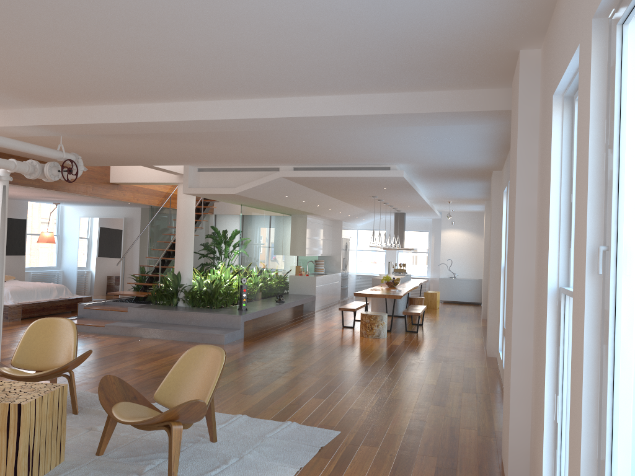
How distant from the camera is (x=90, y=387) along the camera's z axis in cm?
560

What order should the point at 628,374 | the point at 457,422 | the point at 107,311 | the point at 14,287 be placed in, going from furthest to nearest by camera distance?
the point at 14,287 > the point at 107,311 > the point at 457,422 > the point at 628,374

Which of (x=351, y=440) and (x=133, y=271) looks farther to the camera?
(x=133, y=271)

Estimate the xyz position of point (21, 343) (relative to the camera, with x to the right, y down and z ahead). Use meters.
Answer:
(-2.72, 0.97, 5.06)

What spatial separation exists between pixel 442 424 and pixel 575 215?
3.17m

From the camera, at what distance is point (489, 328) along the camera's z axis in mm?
7993

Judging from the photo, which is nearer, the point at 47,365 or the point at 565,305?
the point at 565,305

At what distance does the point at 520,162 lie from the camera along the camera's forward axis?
11.4ft

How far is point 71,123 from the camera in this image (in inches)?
212

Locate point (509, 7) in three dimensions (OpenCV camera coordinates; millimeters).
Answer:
(1009, -1214, 2890)

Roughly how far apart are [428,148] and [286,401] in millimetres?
3277

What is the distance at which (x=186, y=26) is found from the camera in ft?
10.8

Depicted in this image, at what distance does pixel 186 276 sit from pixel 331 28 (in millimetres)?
7271

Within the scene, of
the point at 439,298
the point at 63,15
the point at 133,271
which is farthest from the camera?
the point at 439,298

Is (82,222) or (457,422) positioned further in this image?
(82,222)

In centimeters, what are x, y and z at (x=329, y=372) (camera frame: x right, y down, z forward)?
(15, 162, 664)

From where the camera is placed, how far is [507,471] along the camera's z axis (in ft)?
11.4

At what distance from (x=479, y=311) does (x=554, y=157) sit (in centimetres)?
1192

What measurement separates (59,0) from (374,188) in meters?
6.63

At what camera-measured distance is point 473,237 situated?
53.8 ft

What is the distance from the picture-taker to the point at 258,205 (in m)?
10.5

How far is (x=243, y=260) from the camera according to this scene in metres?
10.5

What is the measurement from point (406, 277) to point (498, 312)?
6.69 meters
